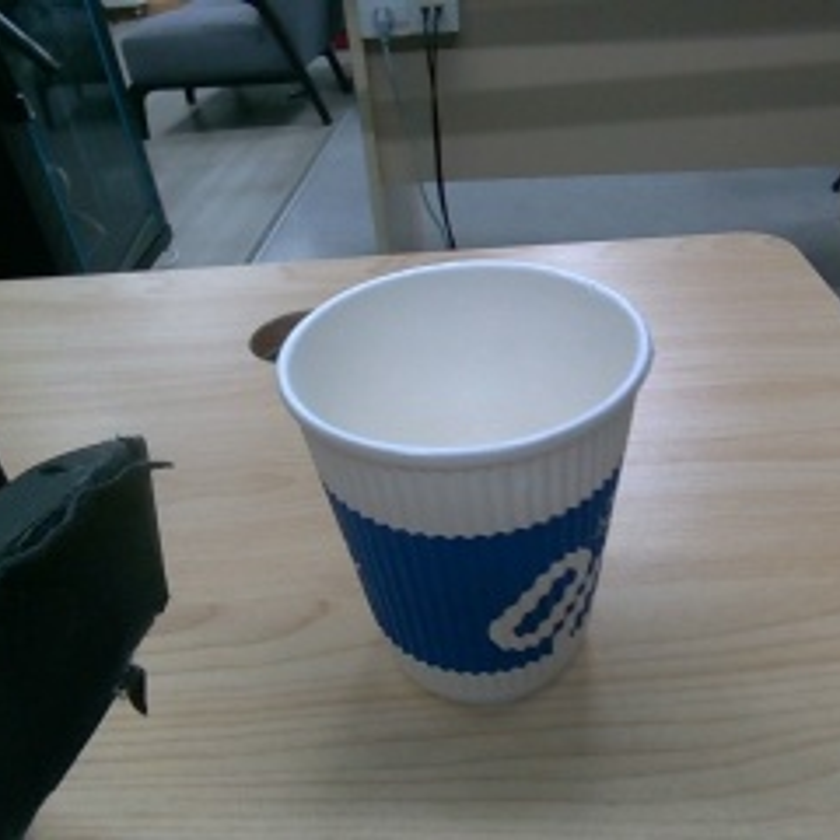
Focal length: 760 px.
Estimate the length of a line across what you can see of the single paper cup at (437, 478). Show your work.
Real size ≈ 9.9 cm
Edge pixels: (396, 648), (489, 264)
Size in pixels = √((489 - 396)² + (648 - 264)²) = 395 px
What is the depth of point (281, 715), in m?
0.196
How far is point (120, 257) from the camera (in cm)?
179.1
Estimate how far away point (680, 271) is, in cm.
38.5
